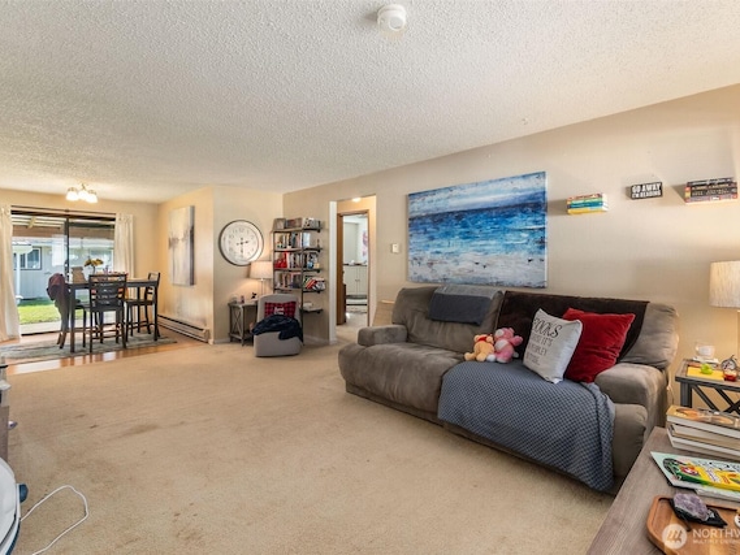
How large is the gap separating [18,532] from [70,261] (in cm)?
617

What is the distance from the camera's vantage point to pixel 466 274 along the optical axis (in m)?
3.70

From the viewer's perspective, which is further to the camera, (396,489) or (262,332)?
(262,332)

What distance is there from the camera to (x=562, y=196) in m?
3.12

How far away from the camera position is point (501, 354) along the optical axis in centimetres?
270

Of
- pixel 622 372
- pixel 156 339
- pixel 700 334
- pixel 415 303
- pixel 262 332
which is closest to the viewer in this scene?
pixel 622 372

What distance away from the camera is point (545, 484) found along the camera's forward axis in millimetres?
2045

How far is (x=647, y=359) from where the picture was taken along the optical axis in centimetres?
239

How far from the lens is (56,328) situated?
6.48 metres

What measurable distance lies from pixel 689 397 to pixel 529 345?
32.9 inches

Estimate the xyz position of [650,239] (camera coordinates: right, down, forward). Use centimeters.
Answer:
(199, -27, 270)

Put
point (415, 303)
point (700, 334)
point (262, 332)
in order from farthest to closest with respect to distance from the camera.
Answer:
point (262, 332)
point (415, 303)
point (700, 334)

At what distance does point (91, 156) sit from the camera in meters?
3.91

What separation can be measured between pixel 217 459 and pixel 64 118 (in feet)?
9.19

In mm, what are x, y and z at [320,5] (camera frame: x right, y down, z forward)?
(-214, -1173, 1631)

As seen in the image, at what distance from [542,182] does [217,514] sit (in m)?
3.22

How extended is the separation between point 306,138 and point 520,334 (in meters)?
2.45

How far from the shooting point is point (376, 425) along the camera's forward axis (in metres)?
2.73

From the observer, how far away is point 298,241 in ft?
18.0

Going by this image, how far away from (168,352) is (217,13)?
14.3ft

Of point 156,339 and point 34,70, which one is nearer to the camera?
point 34,70

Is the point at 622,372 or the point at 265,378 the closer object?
the point at 622,372

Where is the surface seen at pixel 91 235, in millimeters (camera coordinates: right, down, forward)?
(-4916, -735, 6622)
